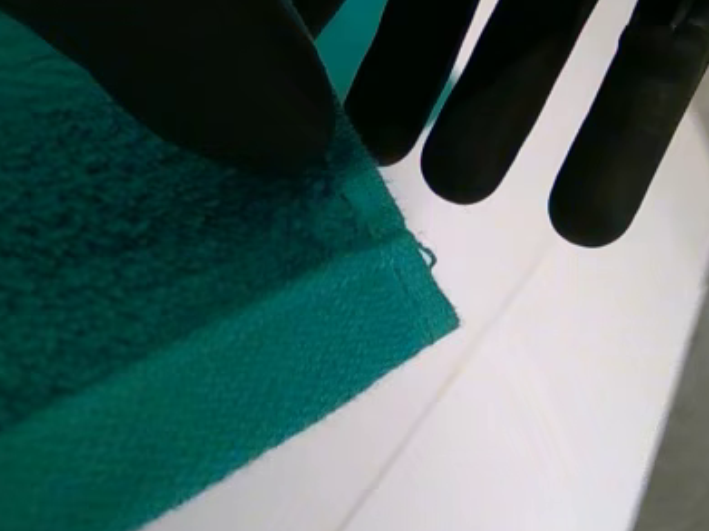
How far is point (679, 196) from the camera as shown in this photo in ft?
1.70

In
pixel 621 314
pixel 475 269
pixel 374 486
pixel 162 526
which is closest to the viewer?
pixel 162 526

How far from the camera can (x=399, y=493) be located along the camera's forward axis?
0.757 ft

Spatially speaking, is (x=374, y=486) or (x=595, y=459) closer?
(x=374, y=486)

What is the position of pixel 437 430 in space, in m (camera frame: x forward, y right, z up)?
(0.250, 0.029, -0.057)

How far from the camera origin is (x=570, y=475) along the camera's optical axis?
30.4 centimetres

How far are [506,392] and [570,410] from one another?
4.9 cm

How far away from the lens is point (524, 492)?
27.9 cm

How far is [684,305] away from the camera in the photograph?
1.508 feet

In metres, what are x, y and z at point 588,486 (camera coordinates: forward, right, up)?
(0.313, 0.102, -0.096)

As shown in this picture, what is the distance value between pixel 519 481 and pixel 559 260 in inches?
4.53

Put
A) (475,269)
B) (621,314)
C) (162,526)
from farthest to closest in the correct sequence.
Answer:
(621,314)
(475,269)
(162,526)

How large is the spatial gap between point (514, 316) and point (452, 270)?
0.04 m

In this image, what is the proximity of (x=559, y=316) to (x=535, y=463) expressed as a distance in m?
0.07

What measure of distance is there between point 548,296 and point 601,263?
0.227 ft

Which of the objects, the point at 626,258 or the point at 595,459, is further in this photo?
the point at 626,258

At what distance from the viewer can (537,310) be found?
12.50 inches

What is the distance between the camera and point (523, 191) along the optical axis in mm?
335

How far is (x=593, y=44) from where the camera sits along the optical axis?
464 millimetres

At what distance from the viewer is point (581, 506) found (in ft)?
1.00

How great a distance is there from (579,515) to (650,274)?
18.2 centimetres

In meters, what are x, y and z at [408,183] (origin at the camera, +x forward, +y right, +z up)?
(0.273, 0.021, 0.031)

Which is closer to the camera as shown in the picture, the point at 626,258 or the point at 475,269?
the point at 475,269
